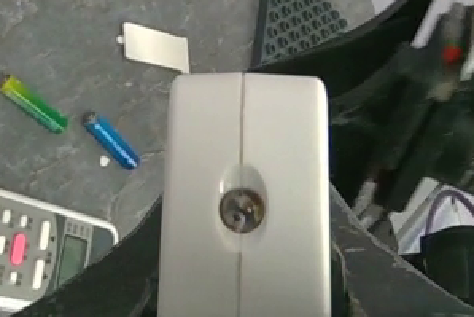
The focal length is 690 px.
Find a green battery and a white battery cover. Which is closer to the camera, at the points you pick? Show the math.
Green battery: at (32, 105), depth ≈ 36.0 cm
White battery cover: at (156, 48), depth ≈ 46.0 cm
Compare the depths: 36.0 < 46.0
Answer: green battery
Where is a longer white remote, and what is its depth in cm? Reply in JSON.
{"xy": [244, 198], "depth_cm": 7.7}
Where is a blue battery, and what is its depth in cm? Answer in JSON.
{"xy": [110, 139], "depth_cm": 40.3}
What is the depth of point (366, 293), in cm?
8.4
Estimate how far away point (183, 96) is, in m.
0.080
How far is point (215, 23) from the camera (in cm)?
52.3
